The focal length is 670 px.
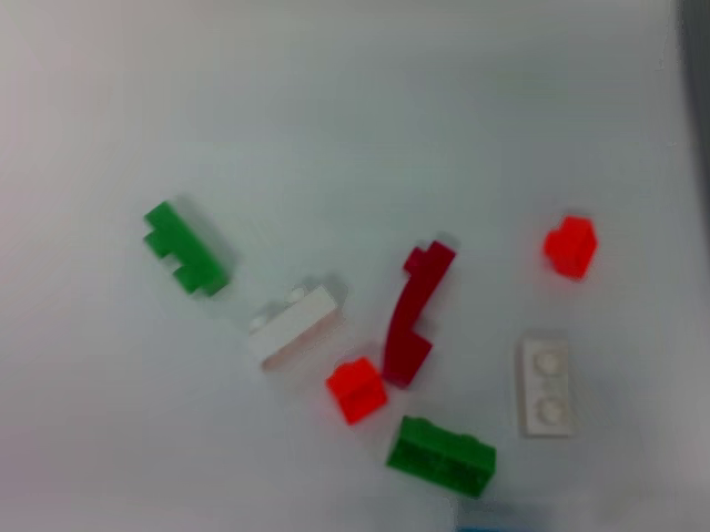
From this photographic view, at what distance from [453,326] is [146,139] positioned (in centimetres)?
12.8

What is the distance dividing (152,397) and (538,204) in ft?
0.495

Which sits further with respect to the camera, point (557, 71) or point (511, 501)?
point (557, 71)

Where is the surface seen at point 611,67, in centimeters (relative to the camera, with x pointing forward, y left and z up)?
(26.8, -9.9, 8.1)

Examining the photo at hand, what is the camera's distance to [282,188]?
242mm

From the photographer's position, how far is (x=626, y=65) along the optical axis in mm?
269

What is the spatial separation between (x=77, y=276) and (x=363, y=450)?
111 millimetres

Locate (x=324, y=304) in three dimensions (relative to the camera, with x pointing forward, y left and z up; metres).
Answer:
(0.218, 0.012, -0.011)

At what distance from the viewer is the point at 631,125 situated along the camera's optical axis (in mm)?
262

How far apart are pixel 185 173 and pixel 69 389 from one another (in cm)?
8.2

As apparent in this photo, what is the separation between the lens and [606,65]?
268mm

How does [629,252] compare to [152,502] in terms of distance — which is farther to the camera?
[629,252]

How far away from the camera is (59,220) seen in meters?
0.232

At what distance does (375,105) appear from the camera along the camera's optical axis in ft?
0.836

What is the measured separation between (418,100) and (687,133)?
10.1cm

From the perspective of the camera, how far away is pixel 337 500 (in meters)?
0.212

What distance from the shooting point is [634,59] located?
27.0 cm

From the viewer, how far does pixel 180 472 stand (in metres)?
0.211

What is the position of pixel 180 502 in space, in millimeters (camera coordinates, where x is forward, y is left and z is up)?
(209, 56, -71)

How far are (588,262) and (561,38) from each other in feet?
0.314
